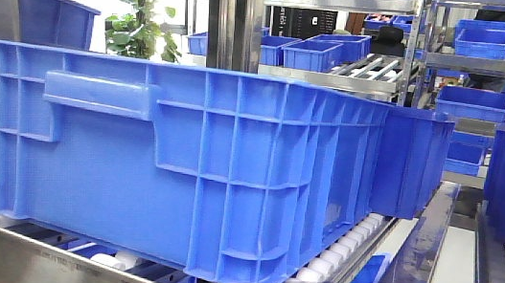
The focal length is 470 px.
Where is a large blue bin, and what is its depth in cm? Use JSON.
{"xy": [154, 161], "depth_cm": 39.7}
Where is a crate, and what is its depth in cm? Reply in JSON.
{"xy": [53, 20], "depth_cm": 126.3}
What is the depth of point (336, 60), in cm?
289.0
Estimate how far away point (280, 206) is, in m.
0.390
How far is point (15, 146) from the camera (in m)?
0.459
